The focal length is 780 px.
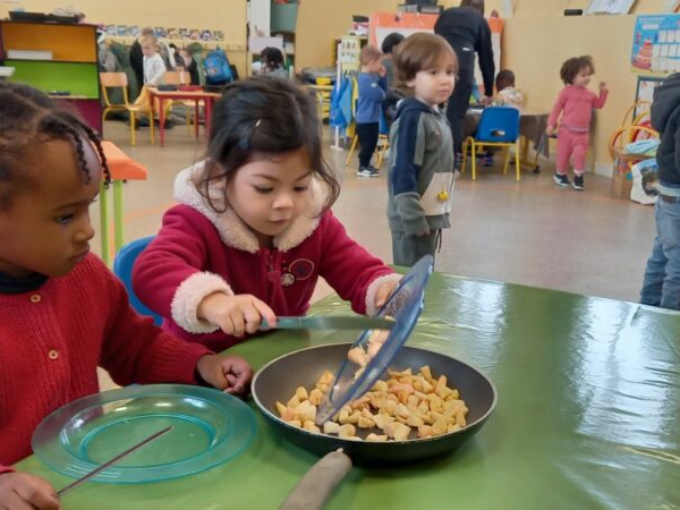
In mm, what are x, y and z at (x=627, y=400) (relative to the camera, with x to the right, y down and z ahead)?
(420, 213, 1122)

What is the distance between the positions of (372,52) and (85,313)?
593cm

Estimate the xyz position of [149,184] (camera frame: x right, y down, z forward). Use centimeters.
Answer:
(-143, -53, 585)

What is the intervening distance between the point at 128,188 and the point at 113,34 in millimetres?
5244

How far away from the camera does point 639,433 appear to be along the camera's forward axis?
102 cm

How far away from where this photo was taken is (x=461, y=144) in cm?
650

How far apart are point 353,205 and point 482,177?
183cm

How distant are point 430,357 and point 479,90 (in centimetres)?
684

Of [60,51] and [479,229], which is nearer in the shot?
[479,229]

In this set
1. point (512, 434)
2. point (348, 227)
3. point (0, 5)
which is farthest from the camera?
point (0, 5)

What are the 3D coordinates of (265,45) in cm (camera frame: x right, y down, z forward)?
(-101, -285, 1062)

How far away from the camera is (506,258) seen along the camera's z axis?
4203 mm

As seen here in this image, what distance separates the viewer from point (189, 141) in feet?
28.0

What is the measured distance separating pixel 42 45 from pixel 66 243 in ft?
24.7

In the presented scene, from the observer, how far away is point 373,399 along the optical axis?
104 centimetres

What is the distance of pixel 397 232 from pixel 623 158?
12.5 ft

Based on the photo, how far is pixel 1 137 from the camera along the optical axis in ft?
3.00

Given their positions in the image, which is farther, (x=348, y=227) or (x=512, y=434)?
(x=348, y=227)

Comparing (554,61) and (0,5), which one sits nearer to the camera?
(554,61)

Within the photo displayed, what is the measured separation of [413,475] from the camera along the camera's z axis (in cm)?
89

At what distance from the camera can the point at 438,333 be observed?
54.2 inches

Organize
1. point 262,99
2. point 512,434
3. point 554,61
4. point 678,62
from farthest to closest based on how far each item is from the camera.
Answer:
point 554,61 → point 678,62 → point 262,99 → point 512,434

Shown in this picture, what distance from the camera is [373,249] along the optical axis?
4266mm
